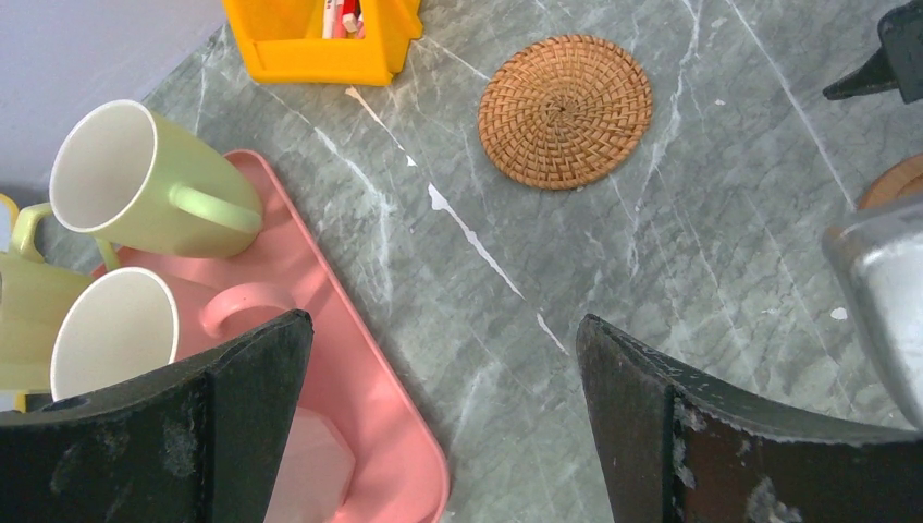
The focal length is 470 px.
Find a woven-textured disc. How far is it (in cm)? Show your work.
Location: (565, 102)
Endpoints: (503, 172), (624, 51)
Apparent size = √((624 − 503)² + (172 − 51)²) = 171 px
True size ≈ 10.6 cm
Distance from the camera = focal length × true size / apparent size = 470 × 10.6 / 171 = 29.1 cm
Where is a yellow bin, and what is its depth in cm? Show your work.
Location: (286, 53)
Endpoints: (237, 43), (408, 43)
Apparent size = 408 − 237 = 171 px
True size ≈ 12.3 cm
Distance from the camera = focal length × true size / apparent size = 470 × 12.3 / 171 = 33.8 cm
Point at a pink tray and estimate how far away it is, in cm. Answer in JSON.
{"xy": [354, 391], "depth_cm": 29.2}
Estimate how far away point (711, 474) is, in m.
0.07
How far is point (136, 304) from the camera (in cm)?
25.7
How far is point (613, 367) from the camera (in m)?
0.11
